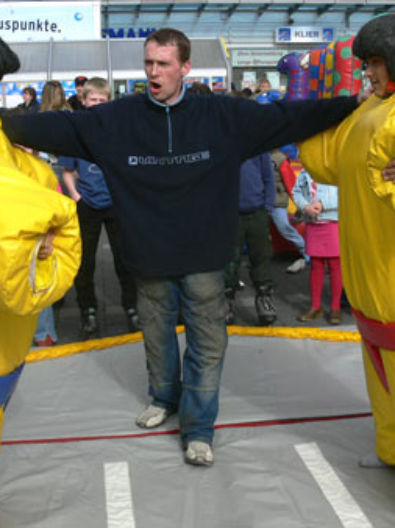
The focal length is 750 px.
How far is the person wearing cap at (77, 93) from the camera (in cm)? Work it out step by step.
Endpoints: (80, 75), (74, 110)
True span ~ 34.6 cm
Apparent span = sqrt((80 - 74)**2 + (110 - 75)**2) = 36 px
Depth = focal length * true span / apparent span = 750 * 34.6 / 36 = 720.8 cm
